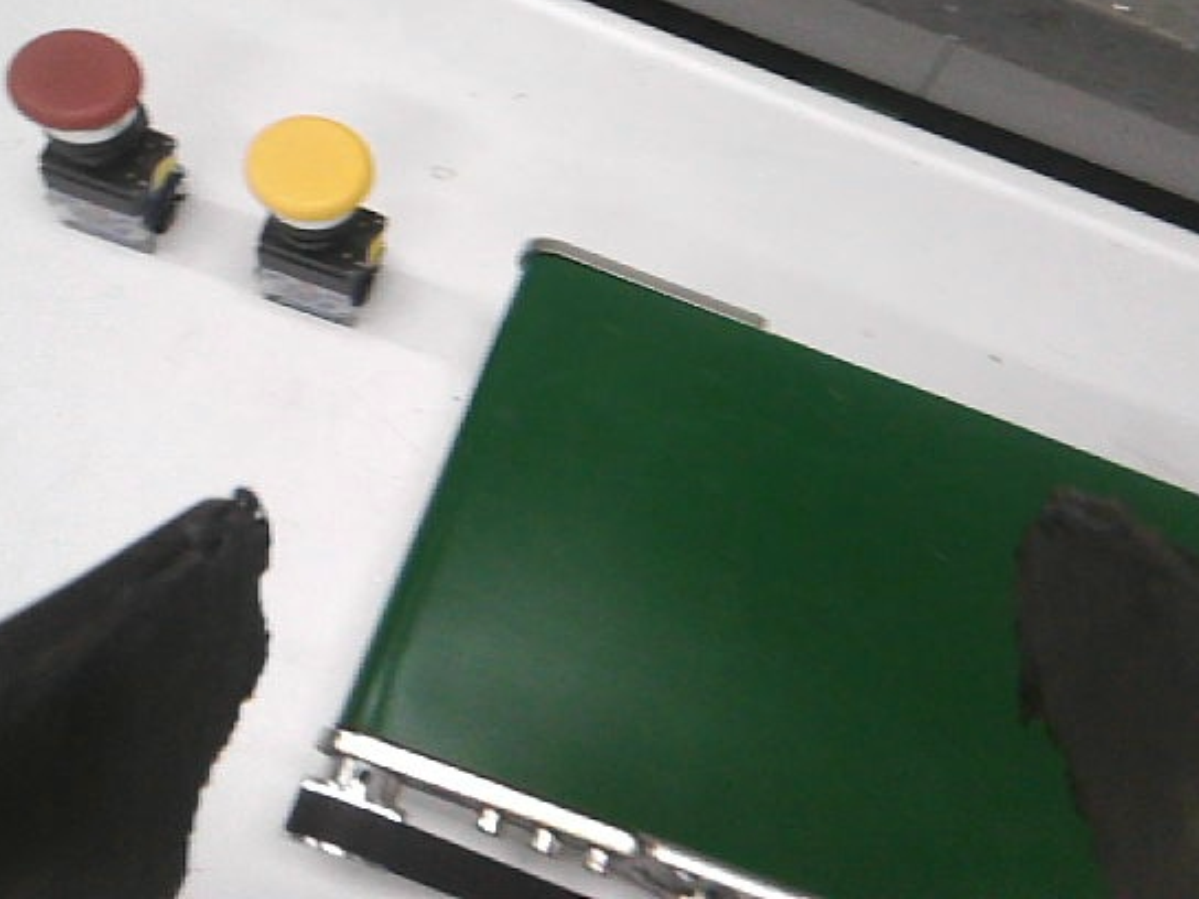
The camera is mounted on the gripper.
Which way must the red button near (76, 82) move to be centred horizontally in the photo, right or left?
right

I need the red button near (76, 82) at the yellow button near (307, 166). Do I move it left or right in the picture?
right

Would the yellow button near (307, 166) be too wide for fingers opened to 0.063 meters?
Nope.

